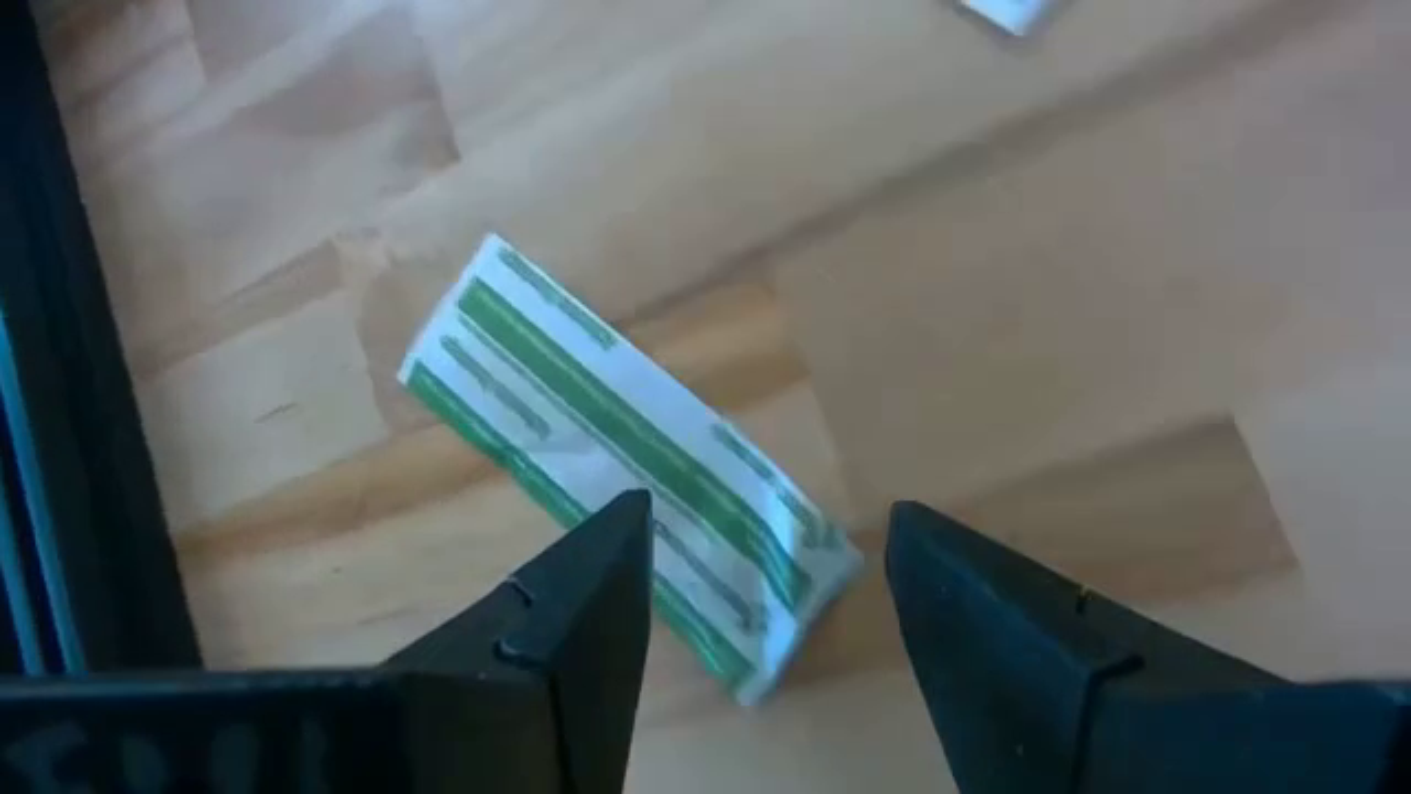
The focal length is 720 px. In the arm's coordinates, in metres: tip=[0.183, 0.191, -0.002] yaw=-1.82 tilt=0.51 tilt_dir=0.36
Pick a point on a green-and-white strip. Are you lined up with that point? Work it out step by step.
Green-and-white strip: at (629, 466)
Spot straight below the gripper: (780, 526)
Offset right in the picture ≈ -0.026 m
Offset up in the picture ≈ 0.010 m
Picture right, in the arm's axes = (cos(yaw), sin(yaw)) = (cos(-1.82), sin(-1.82)) = (-0.247, -0.969)
Picture up, in the arm's axes = (-sin(yaw), cos(yaw)) = (0.969, -0.247)
Move = offset right × picture right + offset up × picture up = -0.026 × (-0.247, -0.969) + 0.010 × (0.969, -0.247) = (0.016, 0.023) m
Goal = tip + move = (0.183, 0.191) + (0.016, 0.023) = (0.199, 0.214) m
Distance to move = √(0.016² + 0.023²) = 0.028 m
Lined up (within 0.02 m)? 0.028 ≥ 0.02, so no
